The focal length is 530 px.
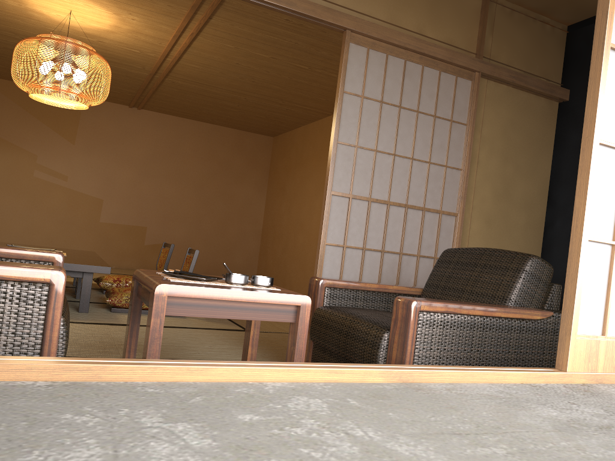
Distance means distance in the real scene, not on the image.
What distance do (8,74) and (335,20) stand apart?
19.7ft

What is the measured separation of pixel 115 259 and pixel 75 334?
17.5 ft

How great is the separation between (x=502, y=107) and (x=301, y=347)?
2581 millimetres

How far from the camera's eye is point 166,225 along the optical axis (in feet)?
27.9

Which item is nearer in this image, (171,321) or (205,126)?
(171,321)

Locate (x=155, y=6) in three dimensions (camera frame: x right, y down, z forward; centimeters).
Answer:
(-126, -194, 442)

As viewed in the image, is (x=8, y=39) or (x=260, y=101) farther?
(x=260, y=101)

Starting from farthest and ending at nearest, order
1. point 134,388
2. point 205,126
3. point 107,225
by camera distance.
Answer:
1. point 205,126
2. point 107,225
3. point 134,388

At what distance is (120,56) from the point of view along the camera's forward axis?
5833mm

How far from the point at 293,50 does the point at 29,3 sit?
2357 millimetres

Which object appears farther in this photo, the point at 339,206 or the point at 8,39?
the point at 8,39

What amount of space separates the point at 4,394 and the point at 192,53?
16.8 feet

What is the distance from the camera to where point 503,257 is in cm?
245

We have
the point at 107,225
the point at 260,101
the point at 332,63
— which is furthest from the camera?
the point at 107,225

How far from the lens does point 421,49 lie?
3.25 metres

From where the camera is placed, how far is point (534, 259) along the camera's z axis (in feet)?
7.62

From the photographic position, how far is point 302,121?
7.79m

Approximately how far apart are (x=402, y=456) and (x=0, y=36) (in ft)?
21.1

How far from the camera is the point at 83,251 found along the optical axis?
5338mm

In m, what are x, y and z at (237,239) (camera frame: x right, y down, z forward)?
(-1.18, -0.03, 9.00)

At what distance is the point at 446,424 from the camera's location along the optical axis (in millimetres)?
981

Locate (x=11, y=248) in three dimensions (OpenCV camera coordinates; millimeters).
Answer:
(-1126, 27, 2024)

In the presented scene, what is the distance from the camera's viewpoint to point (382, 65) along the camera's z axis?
415 cm
